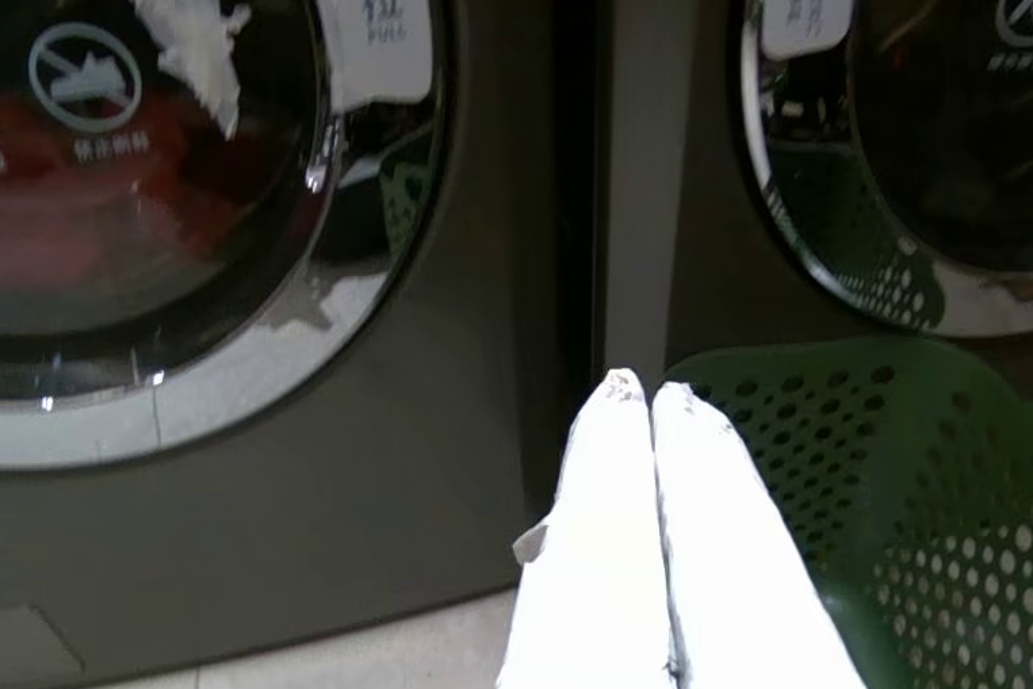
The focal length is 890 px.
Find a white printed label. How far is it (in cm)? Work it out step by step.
Pixel: (378, 65)
Opposite edges: (327, 42), (431, 29)
Apparent size = sqrt((431 - 327)**2 + (42 - 29)**2) = 105 px
Physical size ~ 5.7 cm
Distance from the camera = focal length * physical size / apparent size = 890 * 5.7 / 105 = 48.3 cm
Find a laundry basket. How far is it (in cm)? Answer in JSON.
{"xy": [1021, 654], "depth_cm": 66.2}
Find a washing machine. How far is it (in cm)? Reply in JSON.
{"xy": [974, 157], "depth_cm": 61.1}
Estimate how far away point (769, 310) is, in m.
0.675
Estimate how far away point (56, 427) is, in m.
0.619
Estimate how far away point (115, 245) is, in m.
0.553
